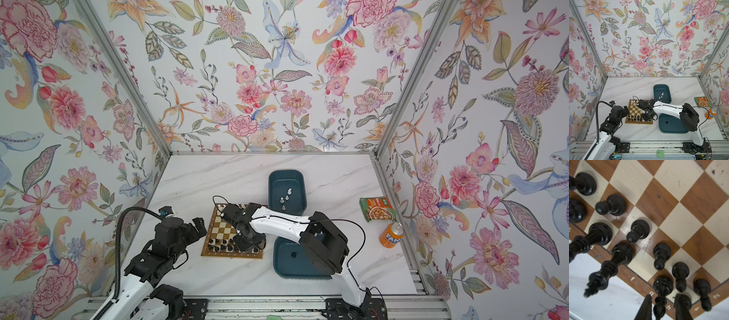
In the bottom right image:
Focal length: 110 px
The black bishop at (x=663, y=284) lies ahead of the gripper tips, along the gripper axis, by 1.2 cm.
